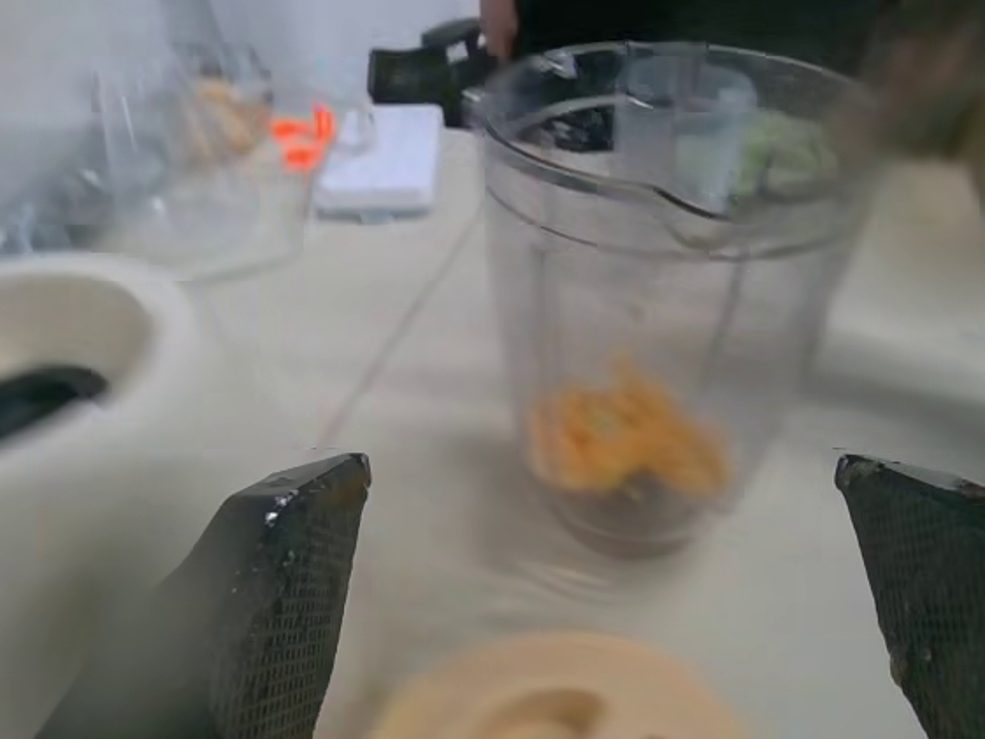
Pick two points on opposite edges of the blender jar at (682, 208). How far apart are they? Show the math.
Real span ≈ 17.8 cm
Edges: (664, 44), (716, 510)
Span in the image = √((716 - 664)² + (510 - 44)²) = 469 px
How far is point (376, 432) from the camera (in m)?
0.350
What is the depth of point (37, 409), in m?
0.171
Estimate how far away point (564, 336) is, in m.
0.207
